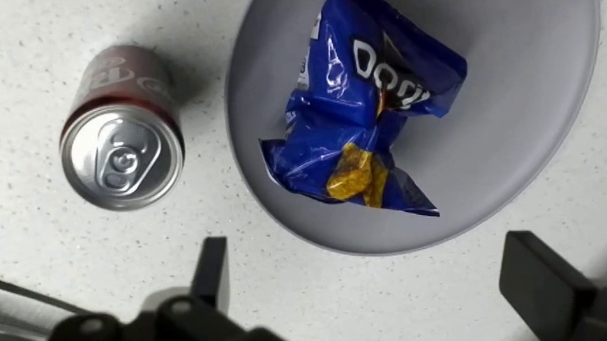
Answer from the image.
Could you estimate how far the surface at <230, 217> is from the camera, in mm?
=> 379 mm
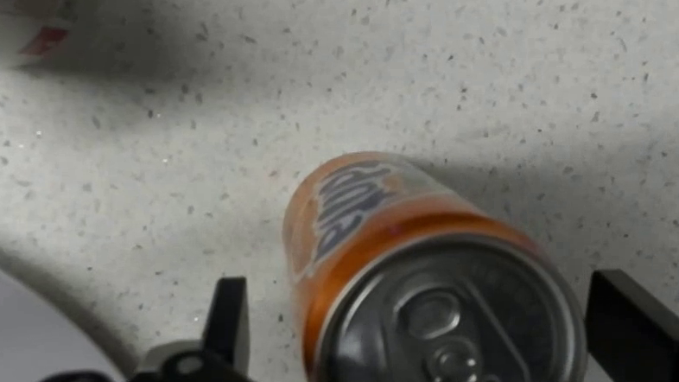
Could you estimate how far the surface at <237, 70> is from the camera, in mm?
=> 207 mm
